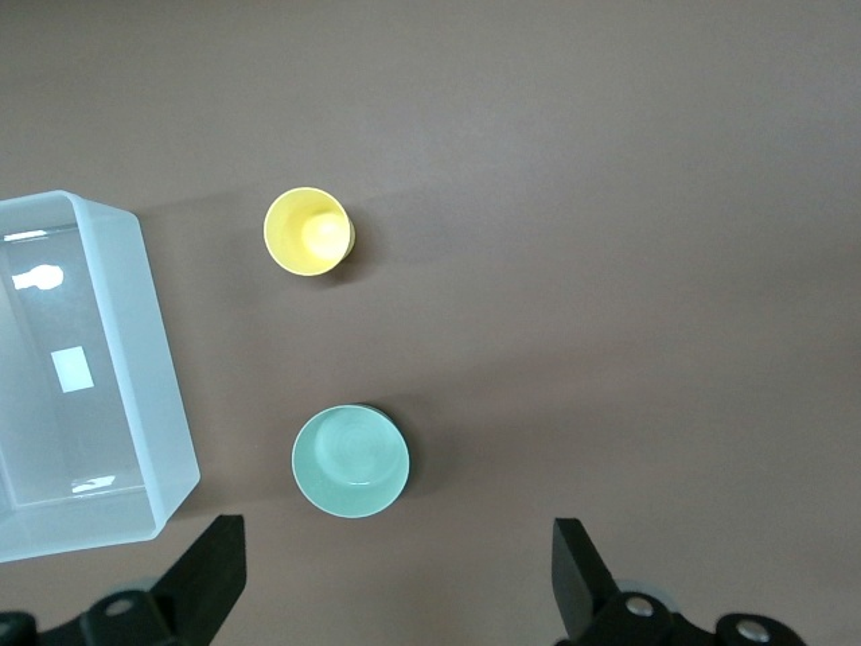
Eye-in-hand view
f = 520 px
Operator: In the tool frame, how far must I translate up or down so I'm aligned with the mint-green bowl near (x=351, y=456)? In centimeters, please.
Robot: 11.4 cm down
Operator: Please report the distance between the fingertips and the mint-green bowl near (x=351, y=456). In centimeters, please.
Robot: 42.4 cm
